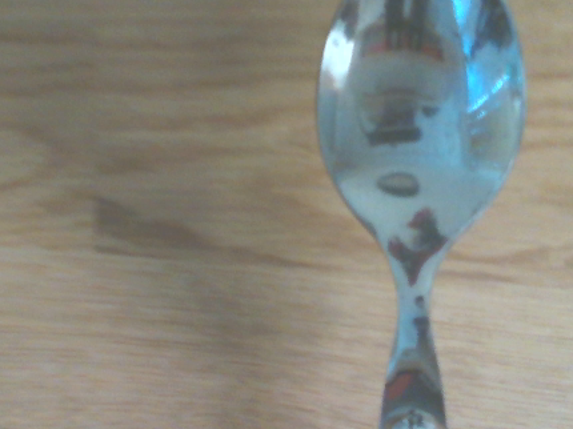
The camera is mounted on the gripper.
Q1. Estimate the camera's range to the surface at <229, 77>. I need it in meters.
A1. 0.181 metres

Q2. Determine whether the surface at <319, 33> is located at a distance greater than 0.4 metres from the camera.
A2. No

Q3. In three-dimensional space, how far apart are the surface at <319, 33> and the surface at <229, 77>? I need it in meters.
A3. 0.022 metres

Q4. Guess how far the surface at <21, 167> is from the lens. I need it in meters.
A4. 0.181 metres

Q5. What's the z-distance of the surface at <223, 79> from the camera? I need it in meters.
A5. 0.181 metres

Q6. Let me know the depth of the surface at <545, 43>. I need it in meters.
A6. 0.184 metres

